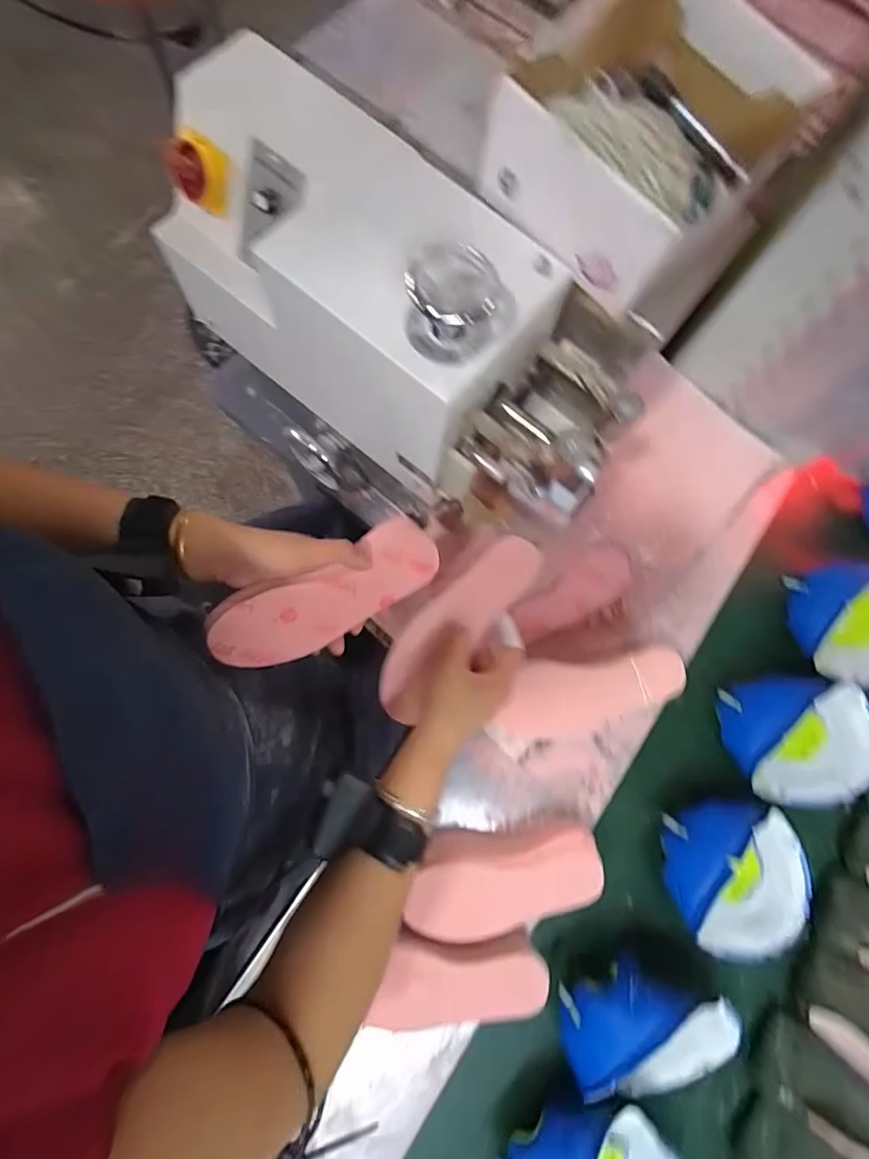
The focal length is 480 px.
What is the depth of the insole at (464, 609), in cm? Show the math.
Edge pixels: (526, 540), (382, 705)
Actual size ≈ 22.0 cm
Size in pixels = √((526 - 382)² + (705 - 540)²) = 219 px
Depth = focal length × actual size / size in pixels = 480 × 22.0 / 219 = 48.2 cm
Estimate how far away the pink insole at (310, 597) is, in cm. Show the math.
Edge pixels: (211, 654), (436, 546)
Actual size ≈ 23.0 cm
Size in pixels = √((436 - 211)² + (654 - 546)²) = 250 px
Depth = focal length × actual size / size in pixels = 480 × 23.0 / 250 = 44.2 cm
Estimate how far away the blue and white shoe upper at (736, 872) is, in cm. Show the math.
Edge pixels: (739, 801), (739, 963)
Actual size ≈ 18.3 cm
Size in pixels = 963 - 801 = 162 px
Depth = focal length × actual size / size in pixels = 480 × 18.3 / 162 = 54.2 cm
